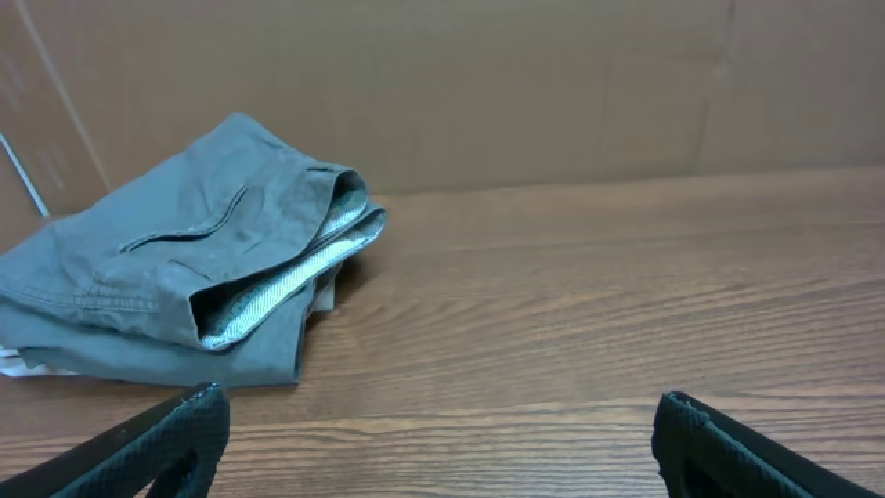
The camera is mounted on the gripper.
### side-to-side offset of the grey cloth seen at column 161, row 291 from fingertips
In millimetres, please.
Measured left/right from the fingertips, the grey cloth sits 181 mm to the left.

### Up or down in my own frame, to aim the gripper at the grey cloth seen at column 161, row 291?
For pointing at the grey cloth seen at column 161, row 291, the required vertical shift in the gripper's frame is down.

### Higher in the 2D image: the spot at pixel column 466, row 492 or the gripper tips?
In the 2D image, the gripper tips appear higher than the spot at pixel column 466, row 492.

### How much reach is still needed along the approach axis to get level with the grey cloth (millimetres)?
In the pointing direction, the distance still to close between the jaws and the grey cloth is 173 mm.

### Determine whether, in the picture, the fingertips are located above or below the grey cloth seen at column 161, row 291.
The fingertips appear below the grey cloth seen at column 161, row 291 in the picture.

